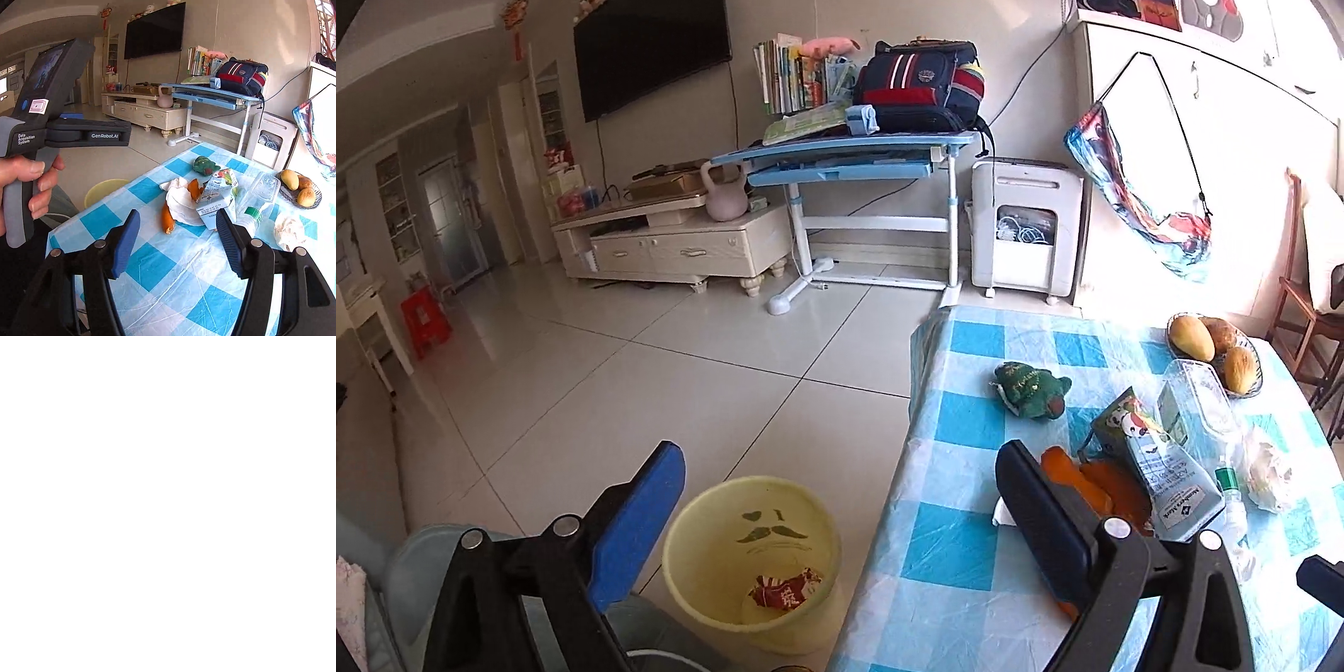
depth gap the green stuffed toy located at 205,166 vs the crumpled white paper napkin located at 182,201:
8.6 centimetres
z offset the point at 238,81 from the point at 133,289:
68.9 centimetres
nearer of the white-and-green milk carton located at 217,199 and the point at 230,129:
the white-and-green milk carton located at 217,199
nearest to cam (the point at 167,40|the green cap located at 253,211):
the green cap located at 253,211
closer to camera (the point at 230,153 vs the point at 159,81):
the point at 230,153
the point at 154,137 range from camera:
166.4 centimetres
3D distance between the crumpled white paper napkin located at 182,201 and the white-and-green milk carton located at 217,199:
8.9 centimetres
